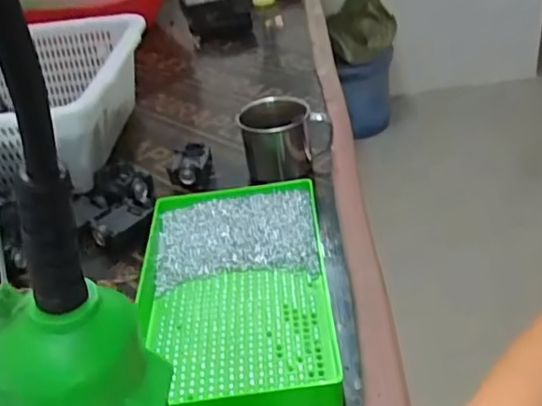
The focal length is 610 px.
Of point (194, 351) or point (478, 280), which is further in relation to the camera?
point (478, 280)

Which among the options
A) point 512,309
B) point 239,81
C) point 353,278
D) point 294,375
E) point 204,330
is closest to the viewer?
point 294,375

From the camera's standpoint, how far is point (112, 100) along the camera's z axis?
31.36 inches

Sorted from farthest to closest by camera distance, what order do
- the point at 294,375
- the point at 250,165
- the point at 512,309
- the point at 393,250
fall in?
the point at 393,250, the point at 512,309, the point at 250,165, the point at 294,375

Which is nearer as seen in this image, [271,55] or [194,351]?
[194,351]

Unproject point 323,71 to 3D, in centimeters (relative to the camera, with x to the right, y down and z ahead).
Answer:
(7.5, -18.8, 87.5)

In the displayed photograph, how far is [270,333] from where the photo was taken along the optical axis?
456 mm

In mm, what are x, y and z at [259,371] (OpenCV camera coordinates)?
(-8, 119, 428)

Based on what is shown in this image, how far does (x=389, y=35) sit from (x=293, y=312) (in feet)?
6.694

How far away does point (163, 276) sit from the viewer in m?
0.521

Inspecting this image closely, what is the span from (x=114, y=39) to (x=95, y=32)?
0.084 ft

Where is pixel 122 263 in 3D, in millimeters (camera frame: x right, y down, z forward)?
(-139, 57, 576)

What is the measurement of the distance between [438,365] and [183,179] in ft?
4.271

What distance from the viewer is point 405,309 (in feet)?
5.902

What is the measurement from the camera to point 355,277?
517mm

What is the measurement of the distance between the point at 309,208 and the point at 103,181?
0.781 ft

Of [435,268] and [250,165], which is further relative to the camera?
[435,268]

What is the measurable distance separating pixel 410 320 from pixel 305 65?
108.6 cm

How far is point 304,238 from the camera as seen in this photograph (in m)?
0.528

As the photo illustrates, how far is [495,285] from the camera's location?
1.766 meters

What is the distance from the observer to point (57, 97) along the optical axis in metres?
0.890

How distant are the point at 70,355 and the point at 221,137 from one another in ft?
2.134

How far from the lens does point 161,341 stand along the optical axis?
1.543 feet
